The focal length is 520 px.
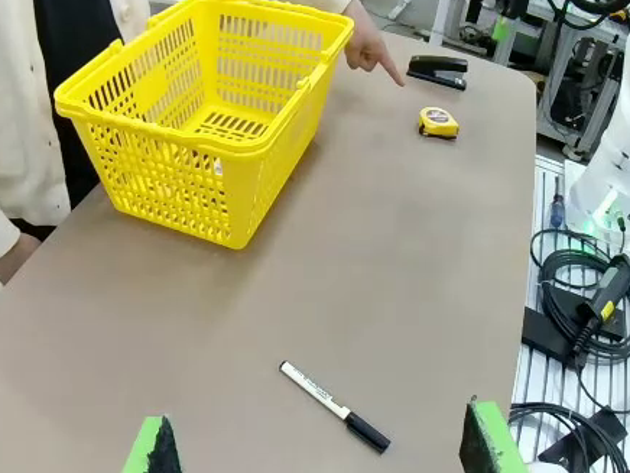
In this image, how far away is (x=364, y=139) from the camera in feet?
2.687

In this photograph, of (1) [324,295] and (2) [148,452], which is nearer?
(2) [148,452]

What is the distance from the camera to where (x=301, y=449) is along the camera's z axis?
1.545 feet

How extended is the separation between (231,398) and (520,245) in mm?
443

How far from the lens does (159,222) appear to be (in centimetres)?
63.8

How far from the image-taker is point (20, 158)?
2.077 ft

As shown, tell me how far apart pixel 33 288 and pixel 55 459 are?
220mm

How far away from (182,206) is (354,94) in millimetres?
451

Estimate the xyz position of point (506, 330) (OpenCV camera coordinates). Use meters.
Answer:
(0.229, 0.110, 0.589)

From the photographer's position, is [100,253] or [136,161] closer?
[136,161]

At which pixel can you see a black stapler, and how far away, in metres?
(438, 70), 0.976 metres

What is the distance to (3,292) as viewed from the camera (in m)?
0.553

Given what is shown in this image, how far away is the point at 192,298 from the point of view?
0.579 meters

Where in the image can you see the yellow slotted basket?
(203,110)

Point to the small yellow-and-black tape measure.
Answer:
(438, 123)

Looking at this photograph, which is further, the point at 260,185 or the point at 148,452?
the point at 260,185

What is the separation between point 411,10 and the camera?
3.518m

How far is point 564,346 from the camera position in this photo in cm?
73.9

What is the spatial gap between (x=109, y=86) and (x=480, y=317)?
1.739ft

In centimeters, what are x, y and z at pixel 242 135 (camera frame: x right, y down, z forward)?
(-11.1, -15.6, 78.8)
